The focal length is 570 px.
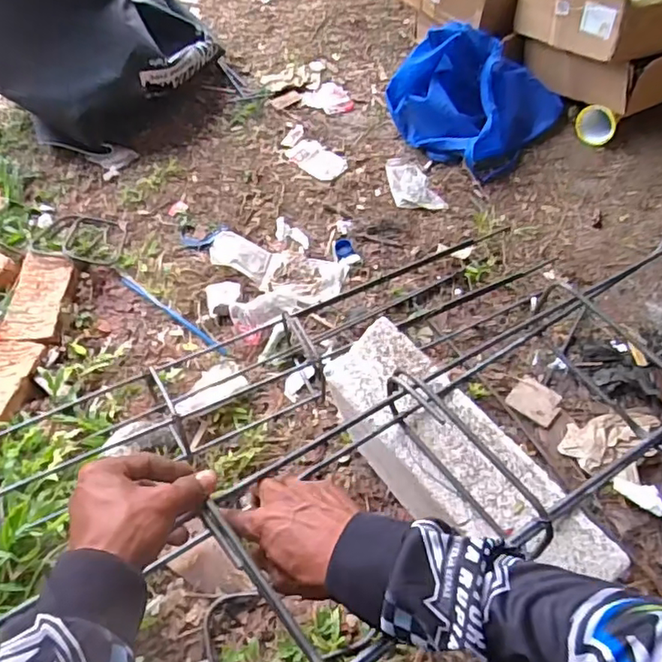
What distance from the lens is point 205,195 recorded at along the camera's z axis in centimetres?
104.9

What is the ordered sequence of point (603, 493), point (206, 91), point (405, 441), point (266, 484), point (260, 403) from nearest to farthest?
point (266, 484) < point (405, 441) < point (603, 493) < point (260, 403) < point (206, 91)

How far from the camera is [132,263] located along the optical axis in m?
0.94

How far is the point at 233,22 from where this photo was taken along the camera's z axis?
4.479 feet

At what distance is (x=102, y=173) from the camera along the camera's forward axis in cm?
107.8

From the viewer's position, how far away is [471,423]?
0.58m

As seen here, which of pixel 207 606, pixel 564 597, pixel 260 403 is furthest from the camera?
pixel 260 403

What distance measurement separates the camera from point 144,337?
87.8cm

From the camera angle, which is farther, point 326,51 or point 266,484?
point 326,51

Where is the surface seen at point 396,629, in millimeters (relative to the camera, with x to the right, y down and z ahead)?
(42, 189, 362)

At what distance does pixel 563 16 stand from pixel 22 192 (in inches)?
39.50

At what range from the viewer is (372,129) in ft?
3.75

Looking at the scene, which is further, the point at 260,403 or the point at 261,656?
the point at 260,403

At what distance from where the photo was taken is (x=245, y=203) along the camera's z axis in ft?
3.43

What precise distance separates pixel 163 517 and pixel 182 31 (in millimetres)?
1028

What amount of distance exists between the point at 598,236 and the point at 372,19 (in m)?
0.76

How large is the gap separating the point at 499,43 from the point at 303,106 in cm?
39.5

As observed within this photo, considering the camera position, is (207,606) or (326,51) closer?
(207,606)

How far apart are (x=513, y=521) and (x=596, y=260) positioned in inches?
22.37

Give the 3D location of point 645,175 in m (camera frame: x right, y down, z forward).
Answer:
(0.564, -0.279, 1.021)

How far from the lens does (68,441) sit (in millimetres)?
747

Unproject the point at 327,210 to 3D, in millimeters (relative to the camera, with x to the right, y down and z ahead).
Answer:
(-6, -218, 1030)

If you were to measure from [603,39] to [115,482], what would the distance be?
0.99 meters
